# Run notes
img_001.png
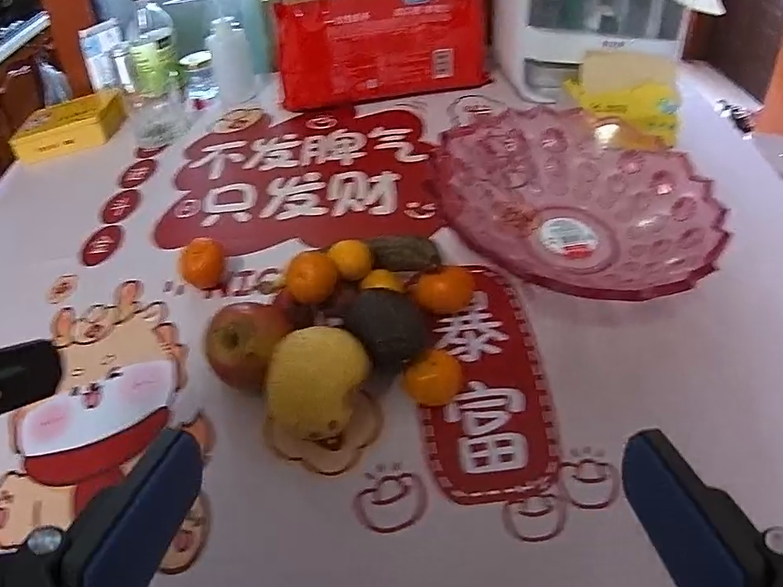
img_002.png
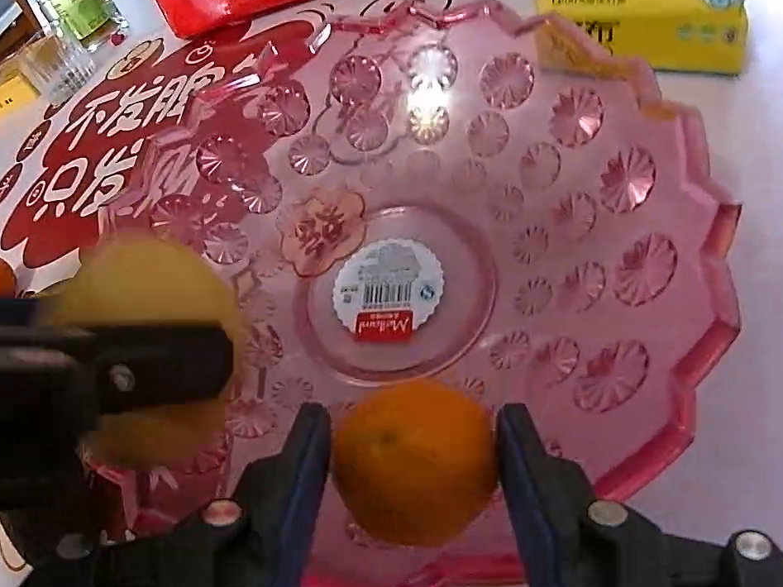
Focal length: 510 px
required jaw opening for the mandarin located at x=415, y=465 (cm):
3.5
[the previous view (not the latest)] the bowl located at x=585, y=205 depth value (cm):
49.2
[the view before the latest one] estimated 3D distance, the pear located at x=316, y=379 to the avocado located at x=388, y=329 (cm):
5.9
